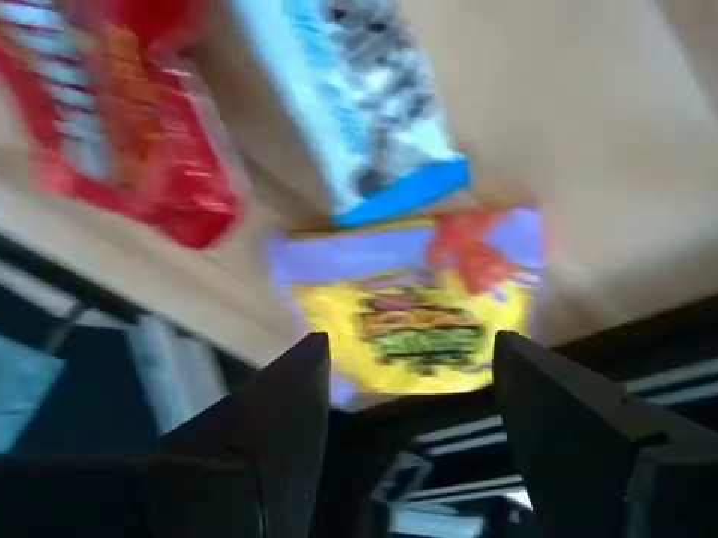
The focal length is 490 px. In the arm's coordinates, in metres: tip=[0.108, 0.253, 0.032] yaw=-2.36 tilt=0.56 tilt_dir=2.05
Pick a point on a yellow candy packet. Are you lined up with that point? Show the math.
Yellow candy packet: at (412, 286)
Going straight down, the gripper lands at: (432, 262)
Error right in the image ~ -0.005 m
Error up in the image ~ -0.009 m
Image right, in the arm's axes = (cos(yaw), sin(yaw)) = (cos(-2.36), sin(-2.36)) = (-0.710, -0.704)
Image up, in the arm's axes = (-sin(yaw), cos(yaw)) = (0.704, -0.710)
Move = error right * image right + error up * image up = -0.005 * (-0.710, -0.704) + (-0.009) * (0.704, -0.710) = (-0.003, 0.010) m
Target = tip + move = (0.108, 0.253) + (-0.003, 0.010) = (0.105, 0.263) m
Distance to move = sqrt((-0.003)**2 + 0.010**2) = 0.010 m
Lined up (within 0.02 m)? 0.010 < 0.02, so yes
